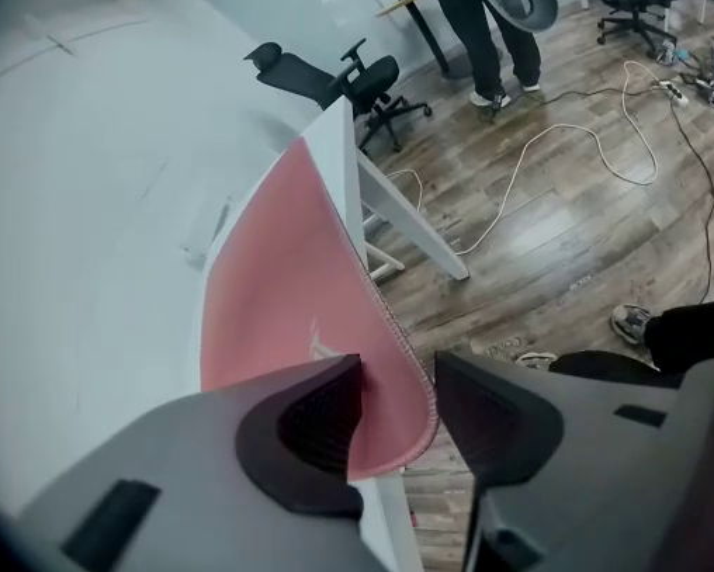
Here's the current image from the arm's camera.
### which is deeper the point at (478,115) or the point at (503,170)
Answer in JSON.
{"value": "point at (478,115)"}

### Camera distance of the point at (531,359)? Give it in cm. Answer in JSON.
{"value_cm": 54.6}

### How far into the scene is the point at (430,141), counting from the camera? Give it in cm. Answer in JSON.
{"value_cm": 104.7}

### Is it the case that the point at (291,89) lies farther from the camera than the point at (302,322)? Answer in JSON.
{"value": true}

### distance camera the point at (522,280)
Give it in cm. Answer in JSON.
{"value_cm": 61.7}

